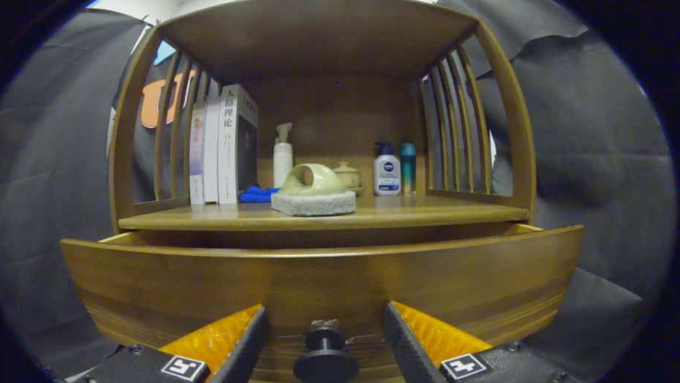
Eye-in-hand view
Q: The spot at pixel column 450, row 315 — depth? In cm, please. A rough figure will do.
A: The camera is 15 centimetres from the spot at pixel column 450, row 315.
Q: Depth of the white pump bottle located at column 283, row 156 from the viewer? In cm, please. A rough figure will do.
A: Close to 52 centimetres.
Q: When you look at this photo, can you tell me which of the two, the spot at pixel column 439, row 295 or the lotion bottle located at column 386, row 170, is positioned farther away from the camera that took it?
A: the lotion bottle located at column 386, row 170
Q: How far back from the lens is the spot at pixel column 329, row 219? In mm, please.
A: Approximately 214 millimetres.
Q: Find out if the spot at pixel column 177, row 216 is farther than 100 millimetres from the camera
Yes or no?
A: yes
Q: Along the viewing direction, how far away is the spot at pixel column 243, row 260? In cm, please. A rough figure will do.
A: Its depth is about 13 centimetres.
